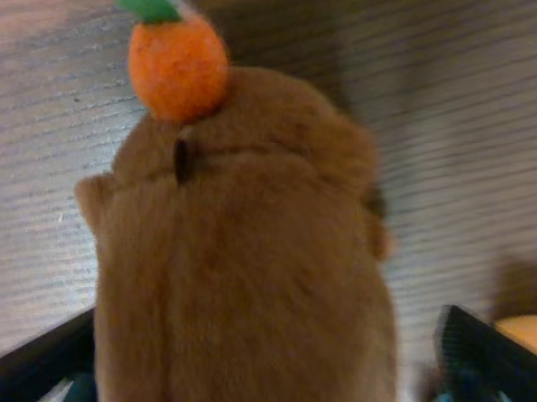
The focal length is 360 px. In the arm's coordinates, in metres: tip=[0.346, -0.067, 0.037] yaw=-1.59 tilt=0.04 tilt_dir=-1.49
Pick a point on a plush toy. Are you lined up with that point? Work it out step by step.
Plush toy: at (245, 312)
Going straight down, the gripper lands at: (273, 235)
Offset right in the picture: about -0.007 m
Offset up in the picture: about 0.028 m (as if seen from straight overhead; perspective puts the point's pixel below the landing spot)
Picture right, in the arm's axes = (cos(yaw), sin(yaw)) = (cos(-1.59), sin(-1.59)) = (-0.019, -1.000)
Picture up, in the arm's axes = (-sin(yaw), cos(yaw)) = (1.000, -0.019)
Move = offset right * picture right + offset up * picture up = -0.007 * (-0.019, -1.000) + 0.028 * (1.000, -0.019) = (0.028, 0.006) m
New position = tip + move = (0.346, -0.067) + (0.028, 0.006) = (0.374, -0.061) m
Distance to move = sqrt(0.028^2 + 0.006^2) = 0.029 m
Lined up (within 0.02 m)? 0.029 >= 0.02, so no
